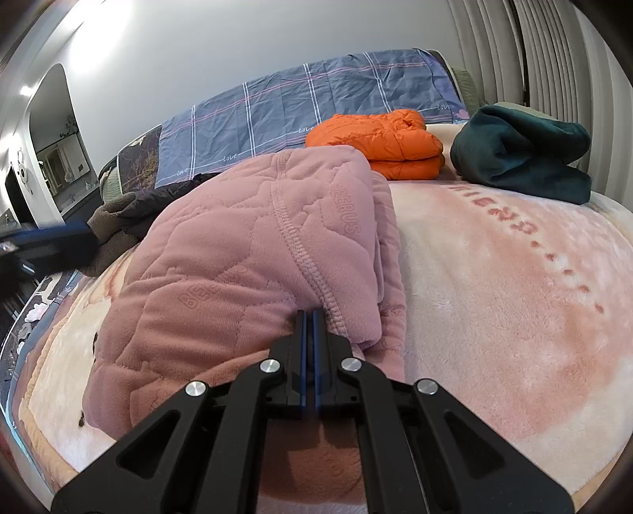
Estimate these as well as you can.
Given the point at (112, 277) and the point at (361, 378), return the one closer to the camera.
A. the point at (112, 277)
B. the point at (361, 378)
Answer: B
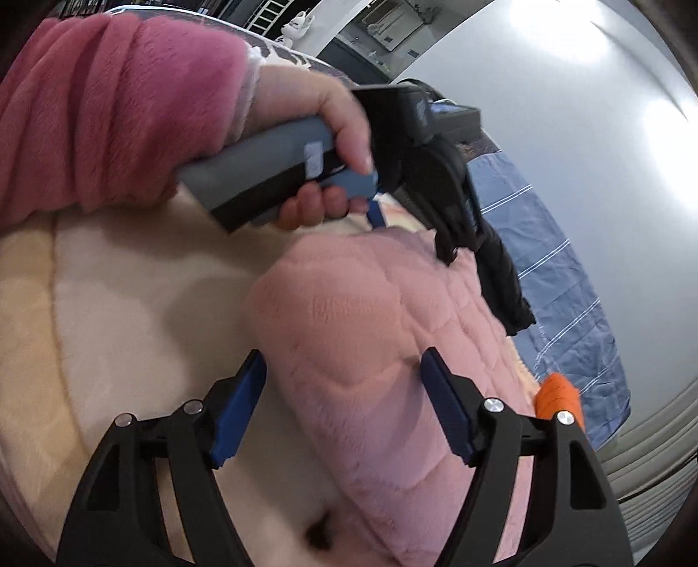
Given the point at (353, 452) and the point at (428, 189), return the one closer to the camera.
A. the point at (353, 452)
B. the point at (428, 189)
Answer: A
